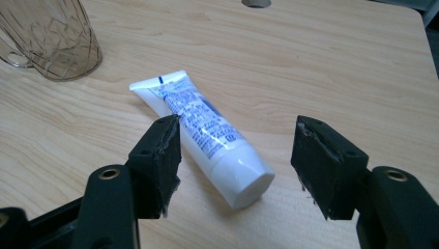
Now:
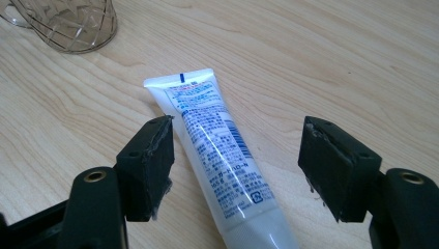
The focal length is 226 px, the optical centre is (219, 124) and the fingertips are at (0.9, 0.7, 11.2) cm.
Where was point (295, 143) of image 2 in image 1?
[263, 112]
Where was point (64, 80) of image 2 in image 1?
[62, 100]
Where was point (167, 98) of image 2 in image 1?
[150, 92]
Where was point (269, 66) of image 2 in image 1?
[231, 63]
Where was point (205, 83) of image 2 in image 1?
[181, 81]
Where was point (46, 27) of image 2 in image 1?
[44, 59]
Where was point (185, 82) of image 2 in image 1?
[164, 82]
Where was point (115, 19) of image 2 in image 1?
[100, 49]
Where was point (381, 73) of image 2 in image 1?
[323, 53]
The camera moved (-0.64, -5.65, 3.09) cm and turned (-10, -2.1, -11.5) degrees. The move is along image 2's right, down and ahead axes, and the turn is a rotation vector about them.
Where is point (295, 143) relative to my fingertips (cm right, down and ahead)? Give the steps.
Same point in image 1: (263, 112)
Lens distortion: small
Without the rotation = (263, 112) rotated by (10, 2.1, 11.5) degrees = (278, 82)
Disparity in y = 82 - 143 = -61 px
Pixels from centre = 82 - 124 = -42 px
Depth = (focal length × move down - pixels from centre × move ahead) / disparity = (226 × (-5.65) - (-42) × 3.09) / (-61) = (-1276.9 - (-129.78)) / (-61) = -1147.12 / (-61) = 18.8 cm
Right of the camera = (x - centre x) × depth / focal length = (295 - 219) × 18.8 / 226 = 6.3 cm
Down from the camera = (y - centre y) × depth / focal length = (143 - 124) × 18.8 / 226 = 1.6 cm
Offset = (right, down, depth) - fingertips = (6.3, 1.6, 18.8) - (0.9, 0.7, 11.2) = (5.4, 0.9, 7.6) cm
Between the fingers? no
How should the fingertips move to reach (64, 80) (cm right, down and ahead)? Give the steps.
Same point in image 1: (62, 100)
Lens distortion: small
Without the rotation = (62, 100) rotated by (10, 2.1, 11.5) degrees = (79, 29)
Disparity in y = 29 - 80 = -51 px
Pixels from centre = 29 - 124 = -95 px
Depth = (focal length × move down - pixels from centre × move ahead) / disparity = (226 × (-5.65) - (-95) × 3.09) / (-51) = (-1276.9 - (-293.55)) / (-51) = -983.35 / (-51) = 19.3 cm
Right of the camera = (x - centre x) × depth / focal length = (64 - 219) × 19.3 / 226 = -13.2 cm
Down from the camera = (y - centre y) × depth / focal length = (80 - 124) × 19.3 / 226 = -3.8 cm
Offset = (right, down, depth) - fingertips = (-13.2, -3.8, 19.3) - (0.9, 0.7, 11.2) = (-14.1, -4.5, 8.1) cm
Between the fingers? no
